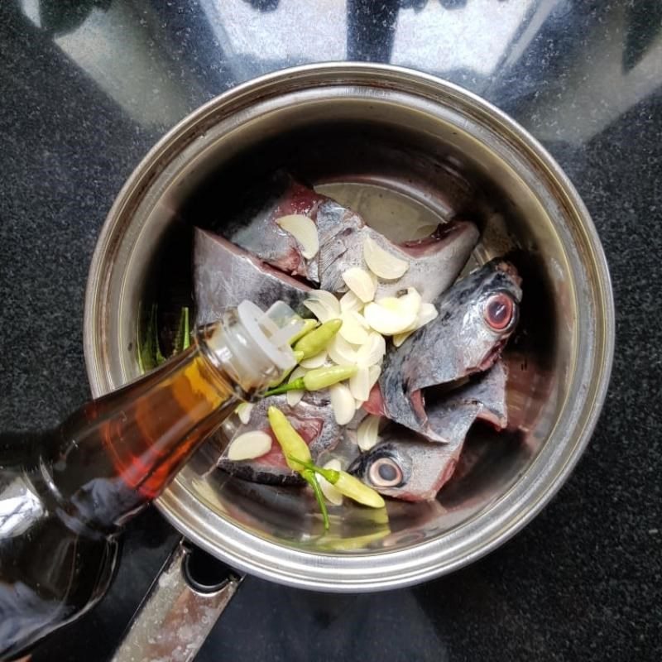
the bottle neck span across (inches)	1.4
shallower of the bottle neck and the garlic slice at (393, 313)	bottle neck
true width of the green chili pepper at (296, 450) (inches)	0.4
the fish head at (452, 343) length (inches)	3.1
